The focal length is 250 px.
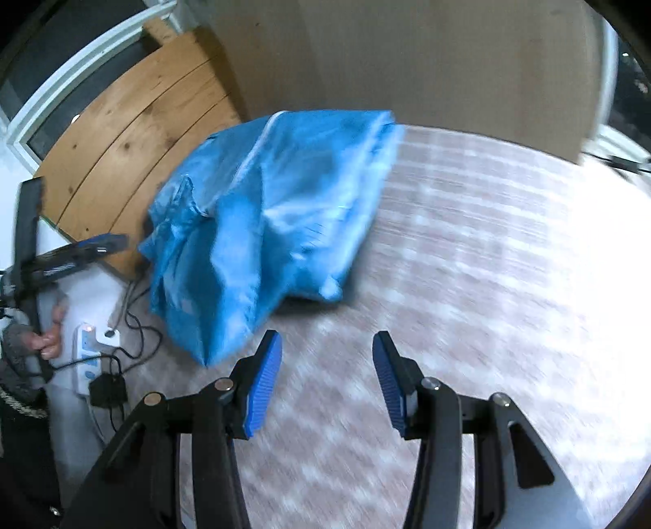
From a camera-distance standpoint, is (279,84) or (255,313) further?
(279,84)

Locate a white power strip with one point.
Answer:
(88, 350)

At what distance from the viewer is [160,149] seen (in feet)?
1.109

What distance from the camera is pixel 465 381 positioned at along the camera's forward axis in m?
0.141

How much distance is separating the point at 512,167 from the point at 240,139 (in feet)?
1.140

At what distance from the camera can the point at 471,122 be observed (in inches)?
9.37

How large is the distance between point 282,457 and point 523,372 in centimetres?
19.0

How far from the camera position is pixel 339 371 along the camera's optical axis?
174 mm

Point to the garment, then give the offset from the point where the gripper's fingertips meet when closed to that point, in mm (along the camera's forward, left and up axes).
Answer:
(265,219), offset (64, 50, 78)

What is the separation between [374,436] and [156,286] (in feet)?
0.919

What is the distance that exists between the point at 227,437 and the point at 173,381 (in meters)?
0.238

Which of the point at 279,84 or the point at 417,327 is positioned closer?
the point at 417,327

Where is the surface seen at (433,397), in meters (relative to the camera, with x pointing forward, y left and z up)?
(0.066, -0.034, -0.039)

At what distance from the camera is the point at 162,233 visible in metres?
0.252

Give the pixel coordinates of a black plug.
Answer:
(108, 389)

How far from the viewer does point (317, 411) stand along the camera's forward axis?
164 millimetres

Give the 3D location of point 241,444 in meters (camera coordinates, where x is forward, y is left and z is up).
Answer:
(0.165, 0.071, -0.144)

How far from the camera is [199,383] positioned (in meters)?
0.211

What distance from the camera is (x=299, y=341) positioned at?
7.70 inches
